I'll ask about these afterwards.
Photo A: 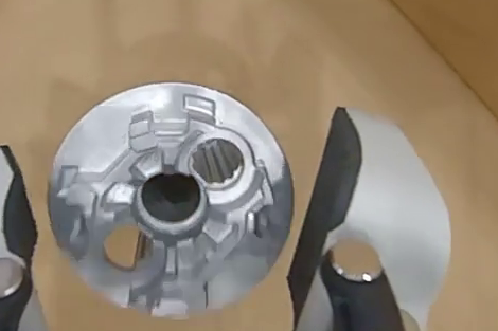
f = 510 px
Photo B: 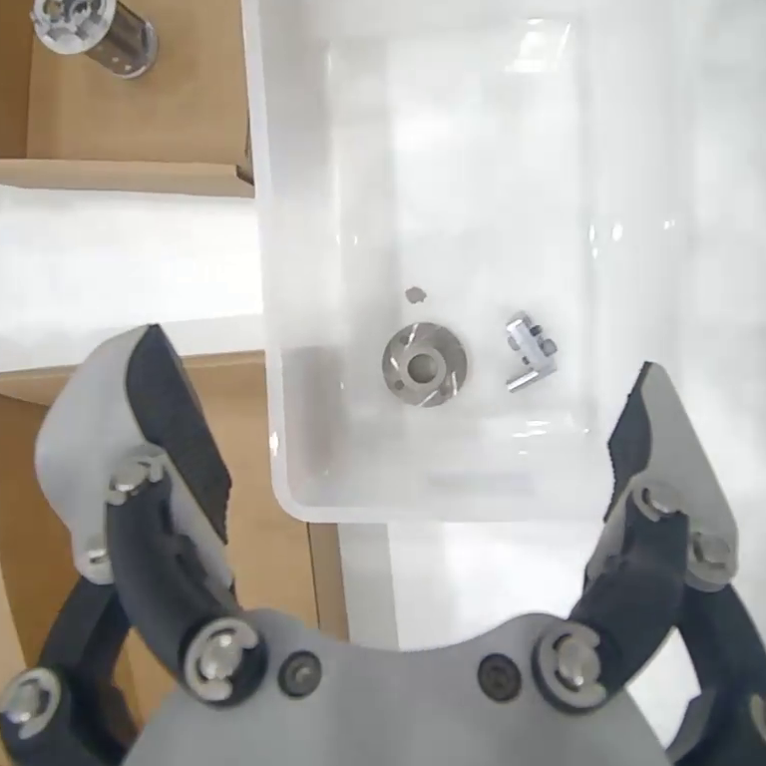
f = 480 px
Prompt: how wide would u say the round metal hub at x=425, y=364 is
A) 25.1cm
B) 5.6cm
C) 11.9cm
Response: B

